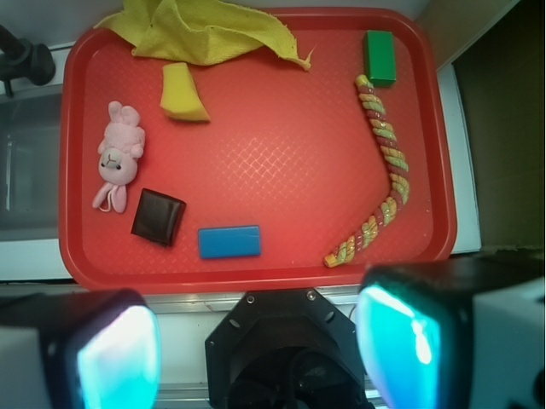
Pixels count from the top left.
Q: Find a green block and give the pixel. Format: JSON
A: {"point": [380, 57]}
